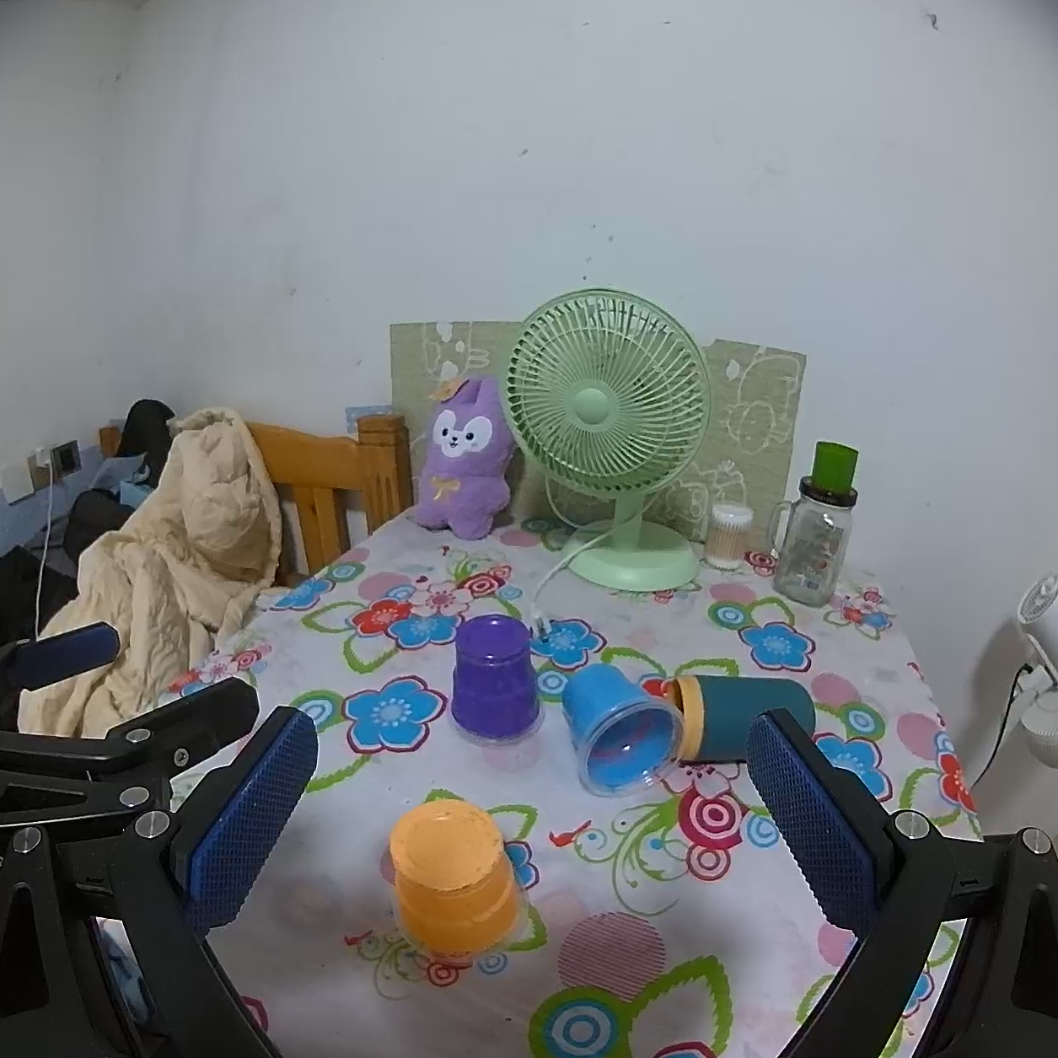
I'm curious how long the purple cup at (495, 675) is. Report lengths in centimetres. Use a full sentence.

In real life, the purple cup at (495, 675) is about 9.6cm long.

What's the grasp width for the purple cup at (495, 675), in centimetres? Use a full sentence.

Measured across, the purple cup at (495, 675) comes to 5.9cm.

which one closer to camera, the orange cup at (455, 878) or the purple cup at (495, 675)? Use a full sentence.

Of the orange cup at (455, 878) and the purple cup at (495, 675), the camera is closer to the orange cup.

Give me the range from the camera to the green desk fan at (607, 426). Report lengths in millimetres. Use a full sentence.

The depth of the green desk fan at (607, 426) is 477mm.

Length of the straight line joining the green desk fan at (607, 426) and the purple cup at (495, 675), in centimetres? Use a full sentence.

The Euclidean distance from the green desk fan at (607, 426) to the purple cup at (495, 675) measures 26.0cm.

